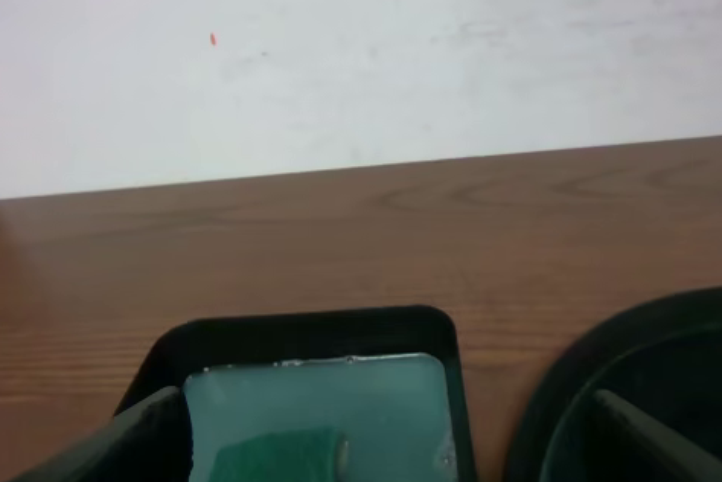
* **measured fingertip distance to the green sponge:** 0.17 metres
